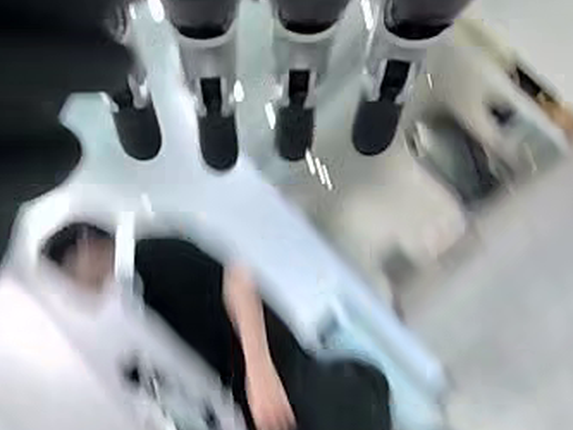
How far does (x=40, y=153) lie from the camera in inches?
2.65

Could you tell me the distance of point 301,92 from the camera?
169mm

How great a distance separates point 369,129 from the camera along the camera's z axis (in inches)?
6.83

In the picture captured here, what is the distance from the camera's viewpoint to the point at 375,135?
0.574ft

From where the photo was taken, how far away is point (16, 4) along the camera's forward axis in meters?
0.056

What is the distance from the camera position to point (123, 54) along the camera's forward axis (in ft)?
0.228

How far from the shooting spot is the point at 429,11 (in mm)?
106

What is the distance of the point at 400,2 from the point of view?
0.103 meters

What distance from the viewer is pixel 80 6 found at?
0.060m
